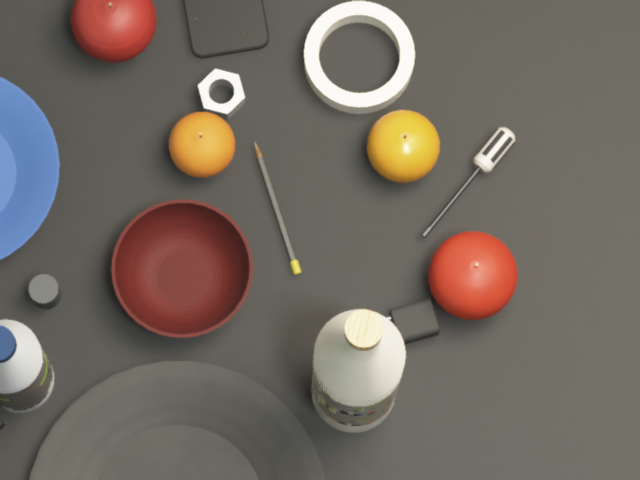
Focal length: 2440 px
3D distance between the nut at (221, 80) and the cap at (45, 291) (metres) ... 0.26
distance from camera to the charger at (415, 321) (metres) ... 2.19
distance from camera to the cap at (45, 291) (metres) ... 2.19
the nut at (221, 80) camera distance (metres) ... 2.25
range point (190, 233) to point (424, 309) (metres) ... 0.22
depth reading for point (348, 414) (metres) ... 2.09
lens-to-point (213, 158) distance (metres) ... 2.20
